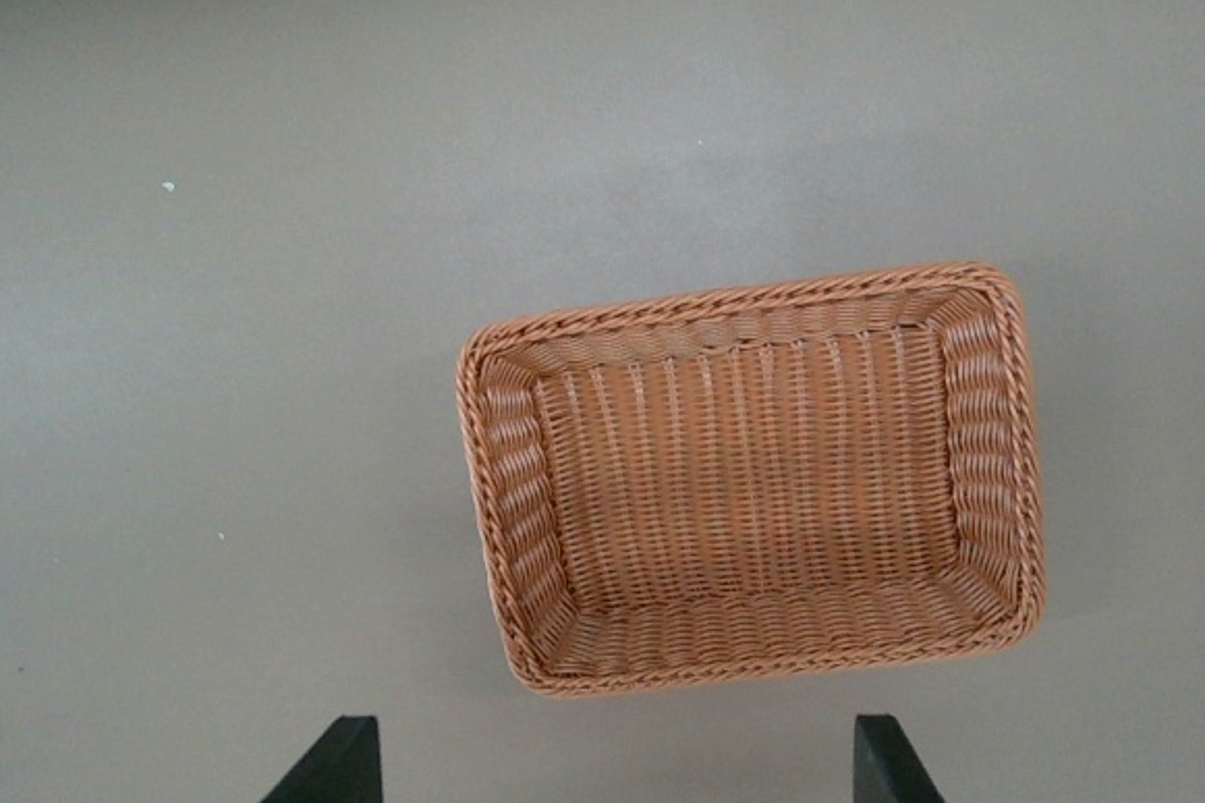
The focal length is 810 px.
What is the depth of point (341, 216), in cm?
54.6
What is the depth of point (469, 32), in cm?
52.5
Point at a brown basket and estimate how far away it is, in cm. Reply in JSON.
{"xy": [753, 482], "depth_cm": 55.8}
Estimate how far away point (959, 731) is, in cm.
58.3
